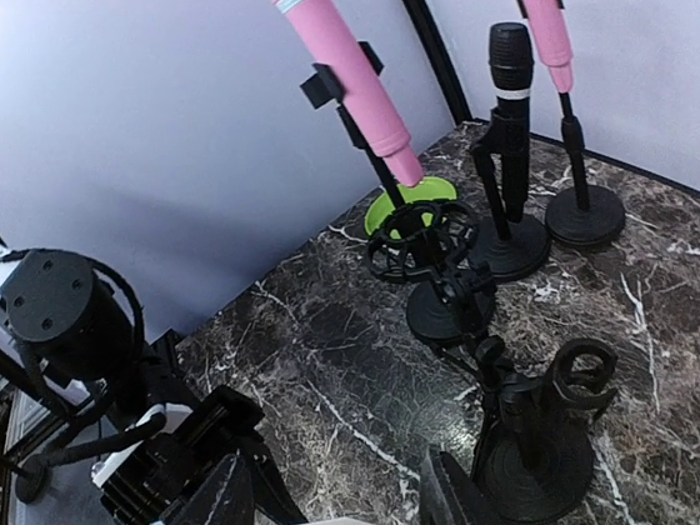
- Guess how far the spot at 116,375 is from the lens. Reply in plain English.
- Looking through the camera, the spot at 116,375 is about 22.7 centimeters away.
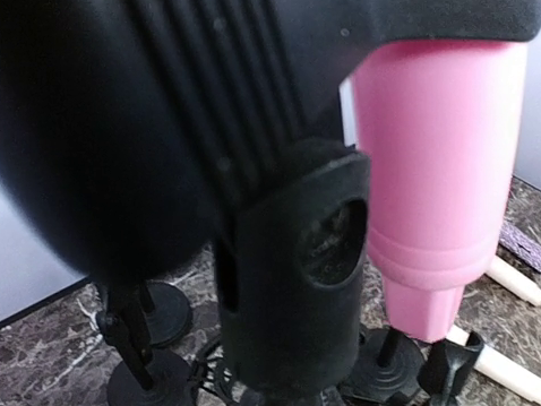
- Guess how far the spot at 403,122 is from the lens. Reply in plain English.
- Looking through the camera, the spot at 403,122 is about 6.6 centimeters away.
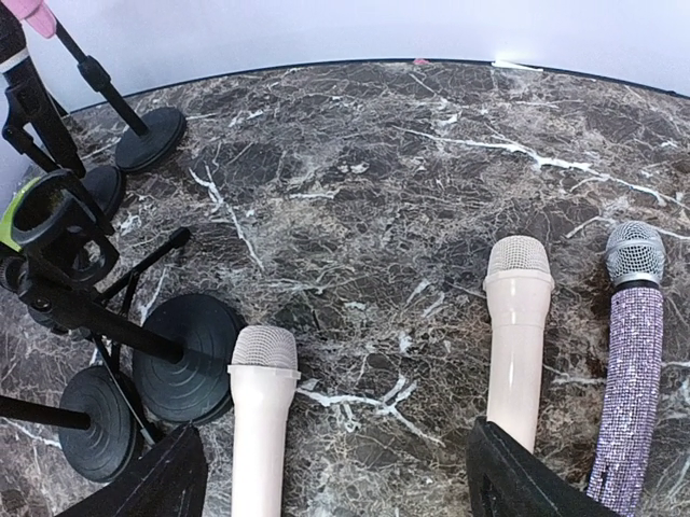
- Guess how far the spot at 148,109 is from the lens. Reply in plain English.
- Looking through the camera, the spot at 148,109 is about 47.4 centimeters away.
